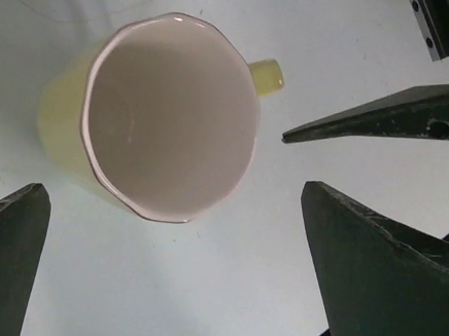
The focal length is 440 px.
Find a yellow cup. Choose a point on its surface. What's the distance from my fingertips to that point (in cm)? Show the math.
Where the fingertips would meet: at (173, 194), depth ≈ 14.9 cm
Yellow cup: at (148, 111), depth ≈ 26.3 cm
Forward = object depth − fingertip depth = 26.3 − 14.9 = 11.4 cm
Right of the fingertips ≈ -1.6 cm
Down from the fingertips ≈ -3.4 cm
Straight-line distance = √(forward² + right² + down²) = √(11.4² + (-1.6)² + (-3.4)²) = 12.0 cm
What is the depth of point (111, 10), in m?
0.281
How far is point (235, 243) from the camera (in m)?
0.335
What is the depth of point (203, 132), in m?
0.220
